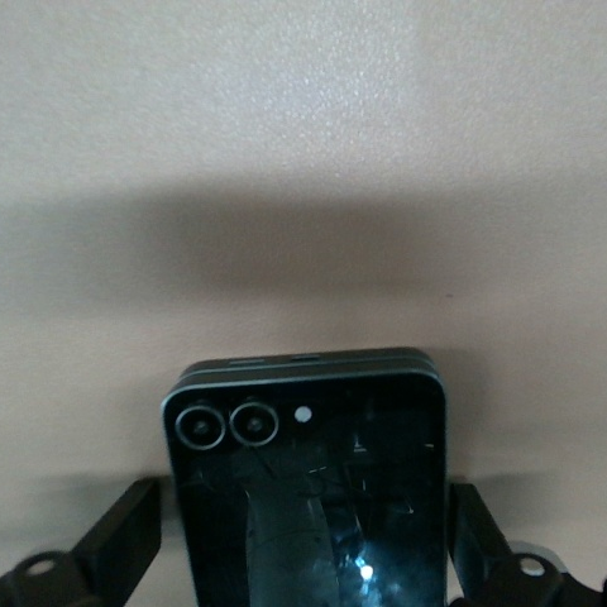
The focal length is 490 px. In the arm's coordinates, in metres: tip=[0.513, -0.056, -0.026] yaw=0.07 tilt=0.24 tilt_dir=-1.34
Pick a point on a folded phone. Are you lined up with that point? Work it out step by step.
Folded phone: pixel (307, 493)
Spot straight below the gripper: (305, 494)
Offset right in the image: about 0.003 m
Offset up in the image: about 0.025 m
Image right, in the arm's axes = (cos(yaw), sin(yaw)) = (cos(0.07), sin(0.07)) = (0.998, 0.070)
Image up, in the arm's axes = (-sin(yaw), cos(yaw)) = (-0.070, 0.998)
Move = offset right * image right + offset up * image up = 0.003 * (0.998, 0.070) + 0.025 * (-0.070, 0.998) = (0.001, 0.025) m
Target = tip + move = (0.513, -0.056) + (0.001, 0.025) = (0.514, -0.031) m
Distance to move = sqrt(0.001^2 + 0.025^2) = 0.025 m
Lined up (within 0.02 m)? 0.025 >= 0.02, so no
